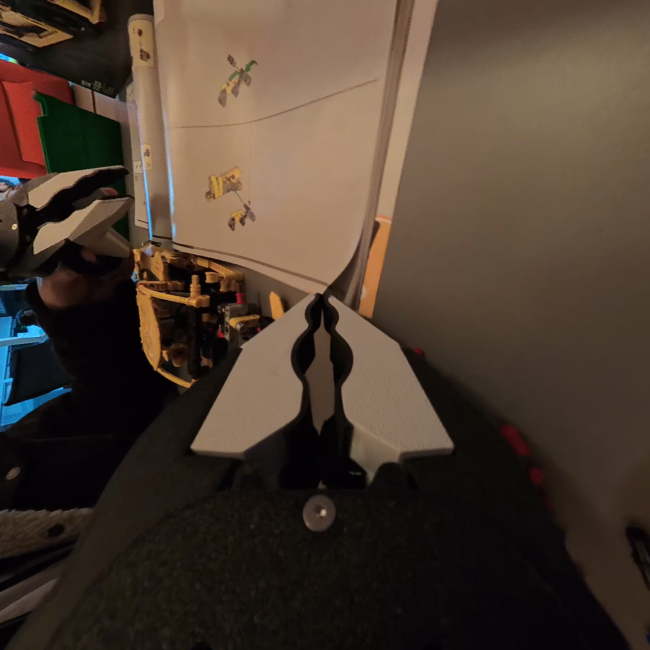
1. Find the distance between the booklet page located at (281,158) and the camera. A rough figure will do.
Looks like 18 centimeters.
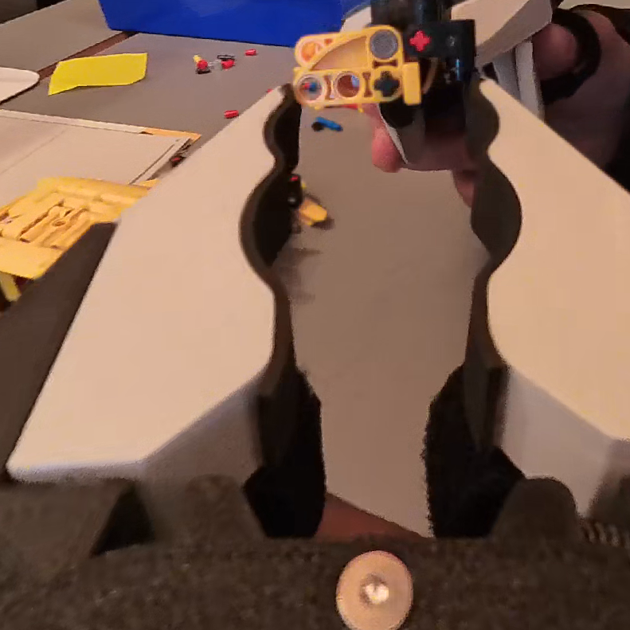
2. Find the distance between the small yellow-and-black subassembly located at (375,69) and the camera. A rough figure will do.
Looks like 13 centimeters.
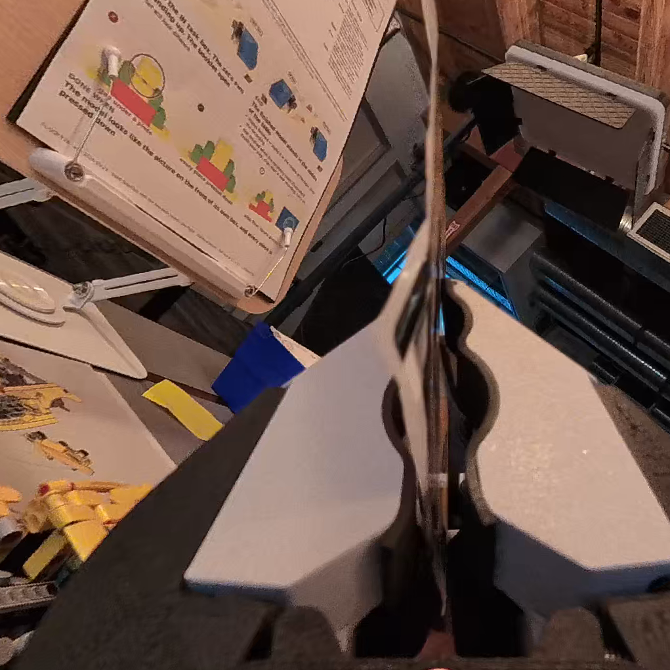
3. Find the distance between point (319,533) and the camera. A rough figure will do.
Looks like 7 centimeters.
